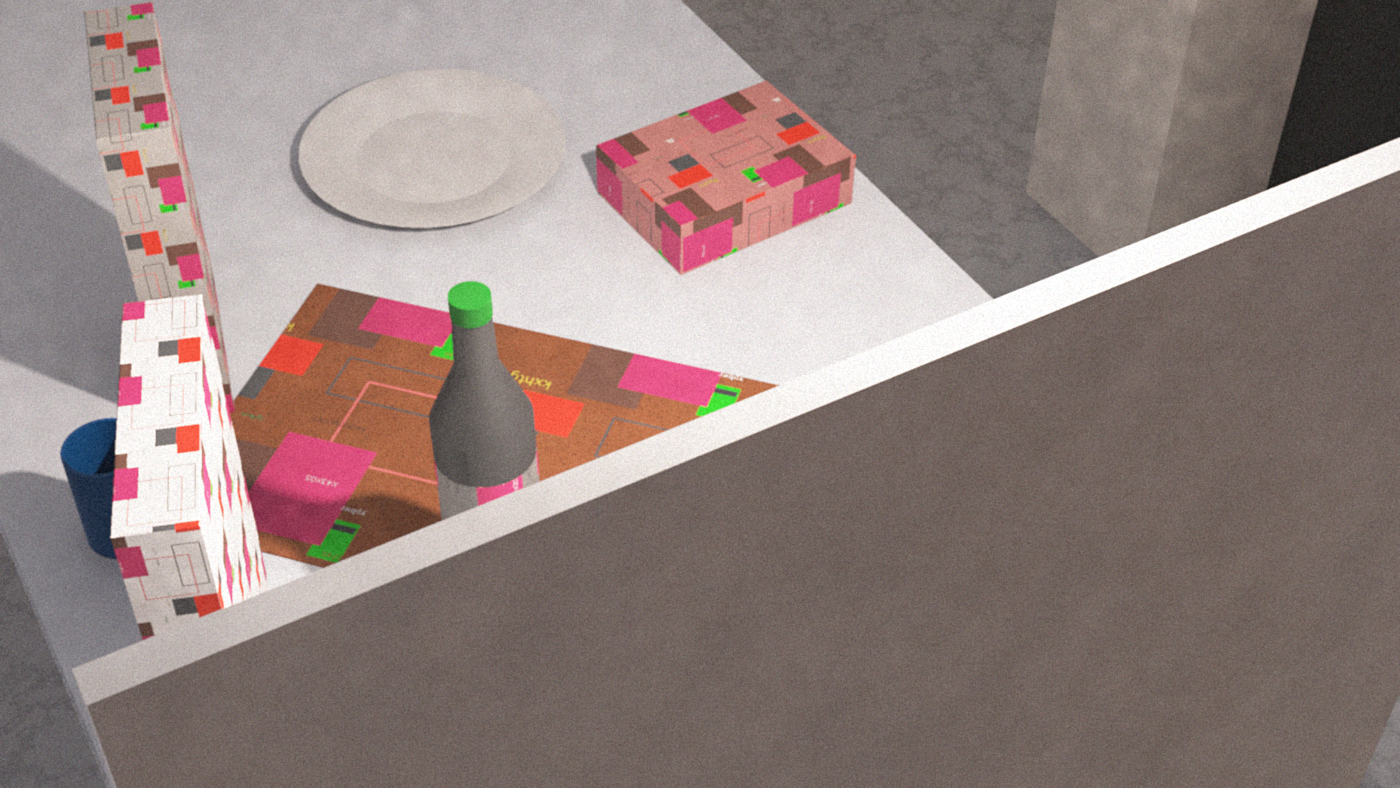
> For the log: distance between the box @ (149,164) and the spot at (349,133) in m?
roughly 0.49 m
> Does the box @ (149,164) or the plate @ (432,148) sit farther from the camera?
It would be the plate.
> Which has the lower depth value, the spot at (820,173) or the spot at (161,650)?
The spot at (161,650), I think.
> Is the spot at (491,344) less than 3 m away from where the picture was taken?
Yes.
